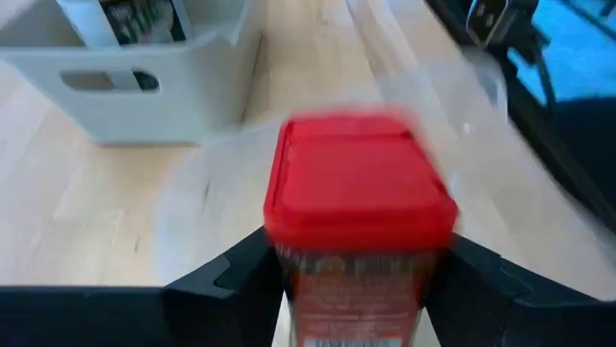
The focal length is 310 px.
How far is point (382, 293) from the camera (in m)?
0.078
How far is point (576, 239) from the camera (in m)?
0.182
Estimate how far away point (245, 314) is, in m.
0.064
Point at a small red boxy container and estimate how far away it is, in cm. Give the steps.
Position in the image: (360, 208)
Endpoints: (266, 227), (451, 227)
Size in pixels = 451 − 266 = 185 px
Physical size ≈ 4.1 cm
Distance from the camera = focal length × physical size / size in pixels = 310 × 4.1 / 185 = 6.9 cm
